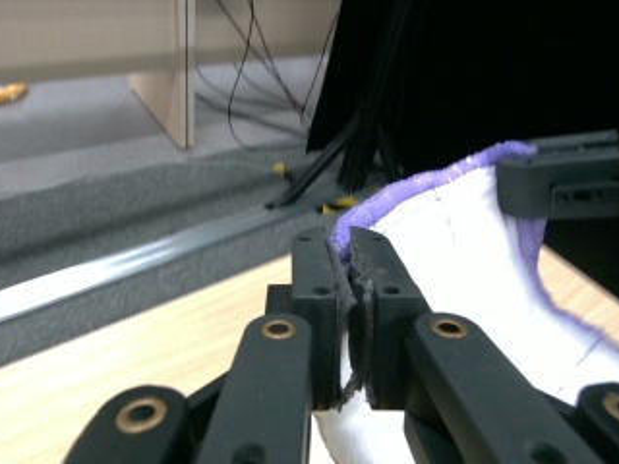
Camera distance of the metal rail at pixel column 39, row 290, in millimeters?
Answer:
1066 millimeters
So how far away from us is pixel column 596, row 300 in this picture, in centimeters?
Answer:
48.1 centimeters
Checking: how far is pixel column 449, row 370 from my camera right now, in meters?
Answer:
0.058 meters
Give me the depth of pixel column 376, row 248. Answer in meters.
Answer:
0.096 meters
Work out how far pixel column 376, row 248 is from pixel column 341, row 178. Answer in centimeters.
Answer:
150.5 centimeters
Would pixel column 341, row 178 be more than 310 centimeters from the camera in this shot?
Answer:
Nope
